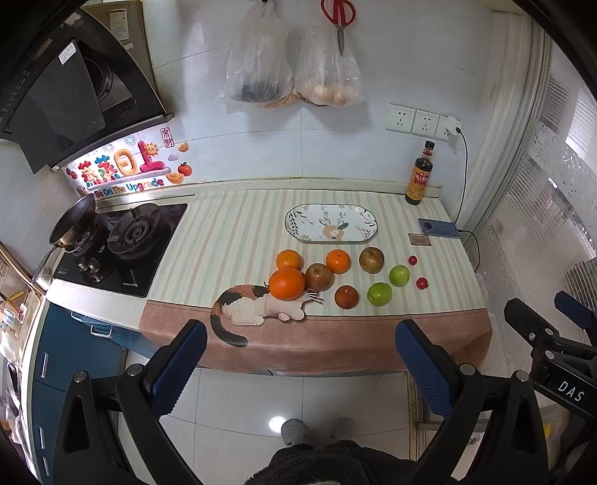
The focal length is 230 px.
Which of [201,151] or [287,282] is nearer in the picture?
[287,282]

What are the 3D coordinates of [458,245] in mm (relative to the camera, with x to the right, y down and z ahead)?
(528, -26, 636)

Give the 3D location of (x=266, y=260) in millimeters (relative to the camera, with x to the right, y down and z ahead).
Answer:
(-90, 20, 619)

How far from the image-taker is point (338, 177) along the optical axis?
2.548ft

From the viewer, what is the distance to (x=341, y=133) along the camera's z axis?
63.7 centimetres

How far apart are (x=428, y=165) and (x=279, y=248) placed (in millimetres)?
551

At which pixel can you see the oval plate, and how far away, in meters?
(295, 230), 0.671 meters

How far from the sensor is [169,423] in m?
0.881

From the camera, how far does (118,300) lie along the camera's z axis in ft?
1.753

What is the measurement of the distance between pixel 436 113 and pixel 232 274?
78.9 cm

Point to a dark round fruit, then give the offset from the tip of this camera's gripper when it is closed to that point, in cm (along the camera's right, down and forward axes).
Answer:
(346, 297), offset (10.3, 6.2, 36.6)

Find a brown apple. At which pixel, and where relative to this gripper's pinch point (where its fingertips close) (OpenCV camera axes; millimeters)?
(371,259), offset (178, -19, 420)

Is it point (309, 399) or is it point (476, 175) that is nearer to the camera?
point (476, 175)

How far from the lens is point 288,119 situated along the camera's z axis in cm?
60.9

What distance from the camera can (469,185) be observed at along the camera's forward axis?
0.608 m

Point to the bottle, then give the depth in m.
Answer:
(420, 175), 0.660 m

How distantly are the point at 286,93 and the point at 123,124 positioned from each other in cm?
53.0

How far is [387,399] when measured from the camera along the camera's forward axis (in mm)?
987

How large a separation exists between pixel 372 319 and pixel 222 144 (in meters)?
0.695

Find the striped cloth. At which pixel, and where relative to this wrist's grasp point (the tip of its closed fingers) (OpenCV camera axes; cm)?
(231, 239), offset (-20.5, -7.7, 53.8)

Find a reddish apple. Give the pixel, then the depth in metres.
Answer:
(319, 276), 0.525 metres

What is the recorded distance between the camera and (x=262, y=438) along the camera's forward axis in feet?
2.893

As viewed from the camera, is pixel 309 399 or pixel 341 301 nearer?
pixel 341 301
